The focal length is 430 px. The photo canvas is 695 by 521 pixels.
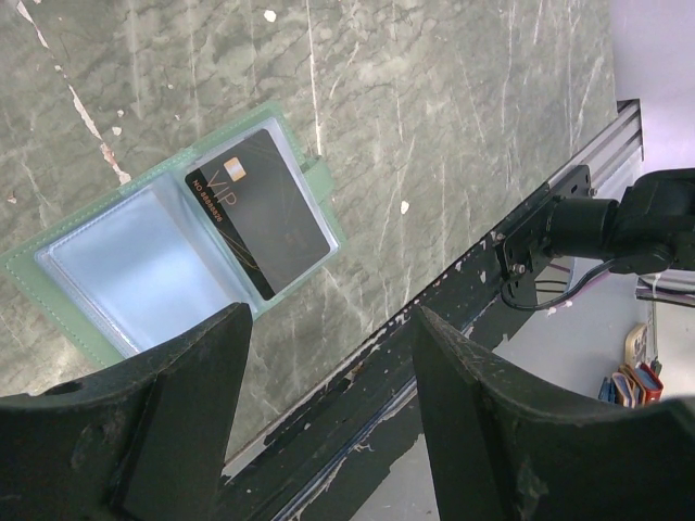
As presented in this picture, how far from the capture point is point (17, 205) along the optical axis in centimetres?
18.3

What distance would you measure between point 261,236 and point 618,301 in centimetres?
62.4

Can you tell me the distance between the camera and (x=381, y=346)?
334mm

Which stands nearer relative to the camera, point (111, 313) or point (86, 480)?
point (86, 480)

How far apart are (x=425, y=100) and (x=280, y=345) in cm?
21.7

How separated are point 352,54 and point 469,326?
255 millimetres

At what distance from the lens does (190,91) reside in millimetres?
222

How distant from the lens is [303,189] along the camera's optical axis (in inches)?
10.09

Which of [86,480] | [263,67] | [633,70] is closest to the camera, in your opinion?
[86,480]

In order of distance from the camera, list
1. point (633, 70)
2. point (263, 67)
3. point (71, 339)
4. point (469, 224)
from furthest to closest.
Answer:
point (633, 70) → point (469, 224) → point (263, 67) → point (71, 339)

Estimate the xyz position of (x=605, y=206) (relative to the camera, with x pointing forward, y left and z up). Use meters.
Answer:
(0.413, -0.253, 0.055)

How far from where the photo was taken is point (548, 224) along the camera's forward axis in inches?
17.63

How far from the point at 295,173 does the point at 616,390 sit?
622mm

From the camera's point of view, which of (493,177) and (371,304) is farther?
(493,177)

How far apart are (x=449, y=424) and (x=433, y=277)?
0.297 metres

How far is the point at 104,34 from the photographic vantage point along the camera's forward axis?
7.69 inches

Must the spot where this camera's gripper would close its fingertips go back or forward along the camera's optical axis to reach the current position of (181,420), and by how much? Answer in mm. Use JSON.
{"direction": "back", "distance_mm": 62}

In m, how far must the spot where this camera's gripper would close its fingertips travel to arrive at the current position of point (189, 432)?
0.070

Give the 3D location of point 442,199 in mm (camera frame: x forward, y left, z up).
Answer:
(360, -81, 54)

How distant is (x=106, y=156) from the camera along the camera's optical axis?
0.202m

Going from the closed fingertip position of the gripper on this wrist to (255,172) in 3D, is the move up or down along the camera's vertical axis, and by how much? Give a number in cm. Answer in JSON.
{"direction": "up", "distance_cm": 6.9}

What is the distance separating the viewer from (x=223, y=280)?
0.237 metres

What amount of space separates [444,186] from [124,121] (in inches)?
9.67

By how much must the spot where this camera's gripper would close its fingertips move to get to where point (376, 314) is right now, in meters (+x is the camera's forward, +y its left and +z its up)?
(0.178, -0.022, -0.020)

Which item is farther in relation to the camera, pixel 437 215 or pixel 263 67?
pixel 437 215

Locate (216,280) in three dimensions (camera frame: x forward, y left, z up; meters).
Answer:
(0.235, 0.072, -0.010)

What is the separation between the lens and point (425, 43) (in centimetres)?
32.6
